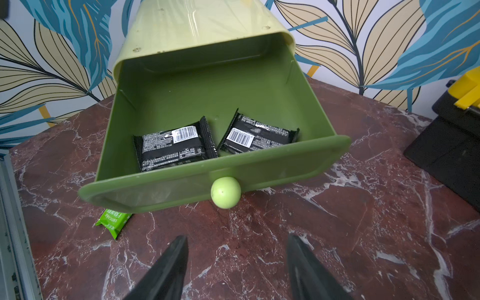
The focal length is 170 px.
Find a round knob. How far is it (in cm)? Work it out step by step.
Position in the image: (225, 192)
Edges: (210, 192), (241, 192)
Size in the image = 241 - 210 = 31 px
True size ≈ 2.3 cm
Depth = focal length · true size / size in the image = 170 · 2.3 / 31 = 12.6 cm
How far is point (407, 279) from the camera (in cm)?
22.2
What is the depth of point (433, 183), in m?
0.297
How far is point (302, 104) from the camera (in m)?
0.186
